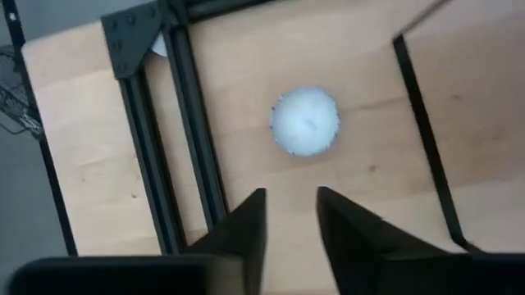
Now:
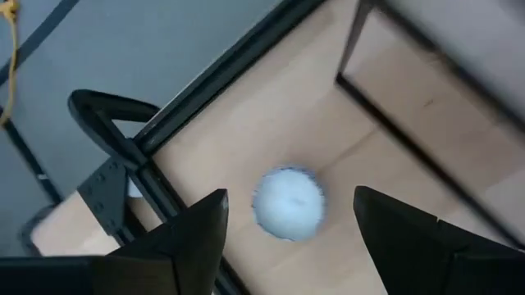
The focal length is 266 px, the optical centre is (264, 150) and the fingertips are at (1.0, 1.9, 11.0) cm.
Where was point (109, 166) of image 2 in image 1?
[146, 11]
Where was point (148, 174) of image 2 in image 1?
[182, 37]
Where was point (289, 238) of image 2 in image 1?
[292, 151]
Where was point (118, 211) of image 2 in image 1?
[136, 59]
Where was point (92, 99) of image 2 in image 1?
out of view
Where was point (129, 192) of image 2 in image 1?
[153, 47]
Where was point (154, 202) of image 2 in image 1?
[176, 70]
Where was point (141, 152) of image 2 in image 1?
[186, 12]
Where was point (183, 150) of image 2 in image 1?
[223, 33]
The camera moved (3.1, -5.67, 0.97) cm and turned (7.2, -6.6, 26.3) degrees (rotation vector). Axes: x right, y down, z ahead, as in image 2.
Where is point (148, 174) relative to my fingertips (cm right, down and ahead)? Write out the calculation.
Same point in image 1: (182, 37)
Lens distortion: small
Without the rotation = (182, 37) rotated by (-7.2, 6.6, -26.3) degrees = (185, 114)
Parallax in y = 114 - 174 = -60 px
Pixels from centre = 114 - 150 = -36 px
Depth = (focal length × move down - pixels from centre × move ahead) / parallax = (266 × (-5.67) - (-36) × 0.97) / (-60) = (-1508.22 - (-34.92)) / (-60) = -1473.3 / (-60) = 24.6 cm
Right of the camera = (x - centre x) × depth / focal length = (148 - 264) × 24.6 / 266 = -10.7 cm
Down from the camera = (y - centre y) × depth / focal length = (174 - 150) × 24.6 / 266 = 2.2 cm
Offset = (right, down, depth) - fingertips = (-10.7, 2.2, 24.6) - (1.0, 1.9, 11.0) = (-11.7, 0.3, 13.6) cm
Between the fingers? no
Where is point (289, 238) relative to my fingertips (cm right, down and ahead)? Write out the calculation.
Same point in image 1: (292, 151)
Lens distortion: small
Without the rotation = (292, 151) rotated by (-7.2, 6.6, -26.3) degrees = (328, 164)
Parallax in y = 164 - 238 = -74 px
Pixels from centre = 164 - 150 = 14 px
Depth = (focal length × move down - pixels from centre × move ahead) / parallax = (266 × (-5.67) - 14 × 0.97) / (-74) = (-1508.22 - 13.58) / (-74) = -1521.8 / (-74) = 20.6 cm
Right of the camera = (x - centre x) × depth / focal length = (289 - 264) × 20.6 / 266 = 1.9 cm
Down from the camera = (y - centre y) × depth / focal length = (238 - 150) × 20.6 / 266 = 6.8 cm
Offset = (right, down, depth) - fingertips = (1.9, 6.8, 20.6) - (1.0, 1.9, 11.0) = (0.9, 4.9, 9.6) cm
Between the fingers? no
